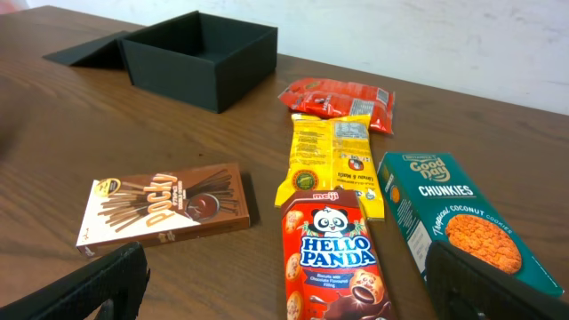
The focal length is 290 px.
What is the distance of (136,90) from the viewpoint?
0.481 m

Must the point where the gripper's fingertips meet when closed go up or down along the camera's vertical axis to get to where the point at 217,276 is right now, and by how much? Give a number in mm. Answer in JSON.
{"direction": "down", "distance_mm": 67}

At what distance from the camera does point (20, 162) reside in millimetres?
341

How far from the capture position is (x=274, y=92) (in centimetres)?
50.3

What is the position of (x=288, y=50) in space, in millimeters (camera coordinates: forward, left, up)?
(644, -15, 243)

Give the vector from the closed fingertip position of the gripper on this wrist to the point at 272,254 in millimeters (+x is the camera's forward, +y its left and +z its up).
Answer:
(173, 9, -54)

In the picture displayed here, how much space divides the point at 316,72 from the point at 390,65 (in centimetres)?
15.1

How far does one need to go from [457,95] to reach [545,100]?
145 mm

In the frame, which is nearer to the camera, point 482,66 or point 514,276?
point 514,276

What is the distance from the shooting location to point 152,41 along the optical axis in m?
0.482

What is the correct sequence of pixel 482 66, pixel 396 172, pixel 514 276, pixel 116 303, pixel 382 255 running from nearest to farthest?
pixel 116 303 < pixel 514 276 < pixel 382 255 < pixel 396 172 < pixel 482 66

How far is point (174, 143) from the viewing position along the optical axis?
1.249 feet

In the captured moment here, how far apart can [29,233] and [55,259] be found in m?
0.046

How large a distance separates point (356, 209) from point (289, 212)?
0.196ft

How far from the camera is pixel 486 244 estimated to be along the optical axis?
0.778 ft

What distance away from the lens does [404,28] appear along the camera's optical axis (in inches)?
20.81

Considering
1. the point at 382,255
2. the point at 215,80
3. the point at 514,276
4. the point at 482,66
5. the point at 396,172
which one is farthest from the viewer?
the point at 482,66

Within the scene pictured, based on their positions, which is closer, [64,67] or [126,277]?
[126,277]

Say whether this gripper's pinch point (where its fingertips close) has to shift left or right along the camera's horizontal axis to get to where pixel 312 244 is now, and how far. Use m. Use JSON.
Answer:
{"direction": "right", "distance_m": 0.025}

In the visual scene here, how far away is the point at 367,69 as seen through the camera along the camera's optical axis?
23.56 inches

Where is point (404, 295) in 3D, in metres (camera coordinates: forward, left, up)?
(0.245, -0.105, -0.117)

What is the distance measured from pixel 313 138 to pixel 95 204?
0.793ft

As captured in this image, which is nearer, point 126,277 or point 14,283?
point 126,277

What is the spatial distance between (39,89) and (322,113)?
1.519 feet

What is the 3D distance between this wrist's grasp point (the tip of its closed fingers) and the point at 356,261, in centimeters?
14.4

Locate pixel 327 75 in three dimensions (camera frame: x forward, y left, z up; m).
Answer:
(0.570, -0.090, 0.165)

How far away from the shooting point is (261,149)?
38.1 centimetres
